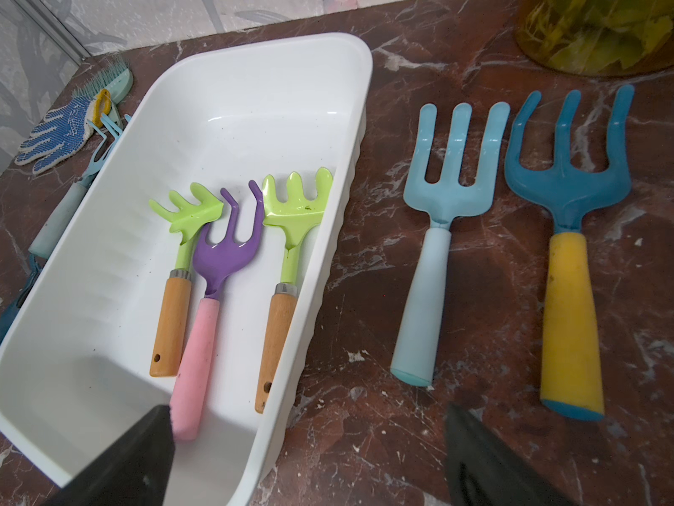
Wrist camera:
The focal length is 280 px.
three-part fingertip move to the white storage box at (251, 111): left 2.7 in, then up 3.1 in, then forward 12.3 in
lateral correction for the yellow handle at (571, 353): right
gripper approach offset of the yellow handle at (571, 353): 2.2 in
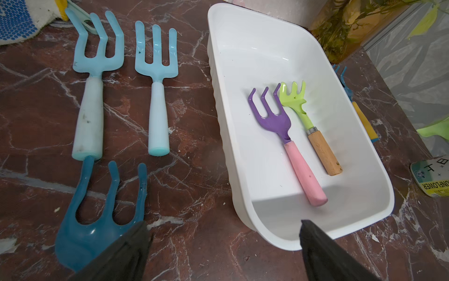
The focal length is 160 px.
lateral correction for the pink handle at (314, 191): right
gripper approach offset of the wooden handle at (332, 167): 6.5 in
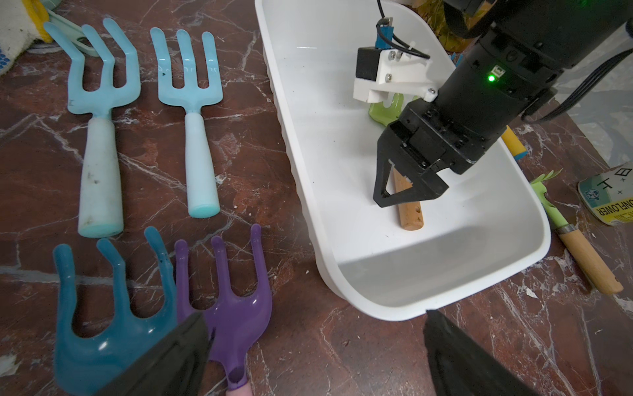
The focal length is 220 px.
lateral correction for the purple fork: left
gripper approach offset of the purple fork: 2.2 in
